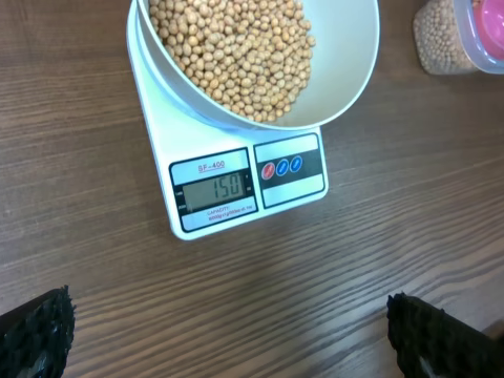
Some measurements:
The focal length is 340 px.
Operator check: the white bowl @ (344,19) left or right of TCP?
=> right
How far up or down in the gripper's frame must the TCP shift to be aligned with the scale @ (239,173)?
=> 39 millimetres down
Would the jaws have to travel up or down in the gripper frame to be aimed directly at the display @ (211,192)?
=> down
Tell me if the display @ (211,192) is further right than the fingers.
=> no
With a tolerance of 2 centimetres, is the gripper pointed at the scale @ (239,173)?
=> no
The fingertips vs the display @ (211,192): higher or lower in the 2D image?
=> lower
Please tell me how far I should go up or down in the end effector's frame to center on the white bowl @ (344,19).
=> 75 millimetres up
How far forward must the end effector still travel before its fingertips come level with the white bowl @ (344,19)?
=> approx. 216 millimetres
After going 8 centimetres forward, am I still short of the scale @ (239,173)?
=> yes
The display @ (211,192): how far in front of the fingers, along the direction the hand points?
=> approx. 171 millimetres
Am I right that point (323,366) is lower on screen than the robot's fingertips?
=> yes
